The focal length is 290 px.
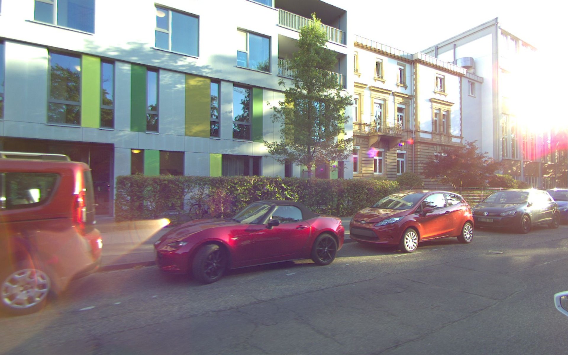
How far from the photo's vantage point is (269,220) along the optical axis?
17.2 feet

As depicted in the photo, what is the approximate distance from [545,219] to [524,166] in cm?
2705

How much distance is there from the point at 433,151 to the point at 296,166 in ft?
40.1

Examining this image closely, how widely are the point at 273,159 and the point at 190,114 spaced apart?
5045mm

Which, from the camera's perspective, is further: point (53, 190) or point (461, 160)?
point (461, 160)

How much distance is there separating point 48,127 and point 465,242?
15183mm

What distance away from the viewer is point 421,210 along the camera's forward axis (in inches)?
283

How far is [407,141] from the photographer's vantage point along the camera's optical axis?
25346mm

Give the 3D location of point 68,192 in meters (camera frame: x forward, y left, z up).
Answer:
(3.73, 2.79, -0.15)

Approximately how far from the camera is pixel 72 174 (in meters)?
3.82

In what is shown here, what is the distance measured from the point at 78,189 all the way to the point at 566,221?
16.5 meters

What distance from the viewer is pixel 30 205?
3.55m

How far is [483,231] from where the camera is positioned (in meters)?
9.33

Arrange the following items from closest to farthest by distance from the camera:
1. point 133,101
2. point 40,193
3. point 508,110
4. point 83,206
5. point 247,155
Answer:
point 40,193 → point 83,206 → point 133,101 → point 247,155 → point 508,110

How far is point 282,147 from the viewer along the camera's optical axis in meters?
14.5

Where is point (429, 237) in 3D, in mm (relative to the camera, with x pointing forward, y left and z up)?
(8169, -4016, -1552)

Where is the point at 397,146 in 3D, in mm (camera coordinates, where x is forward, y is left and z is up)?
(24731, -9437, 2710)

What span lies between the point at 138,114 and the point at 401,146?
20.4 meters

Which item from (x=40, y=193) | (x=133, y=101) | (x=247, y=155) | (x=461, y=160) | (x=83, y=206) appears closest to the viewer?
(x=40, y=193)

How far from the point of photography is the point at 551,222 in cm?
1132

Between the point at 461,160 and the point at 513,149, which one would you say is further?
the point at 513,149

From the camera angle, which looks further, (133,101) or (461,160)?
(461,160)

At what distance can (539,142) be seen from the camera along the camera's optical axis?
1387 inches
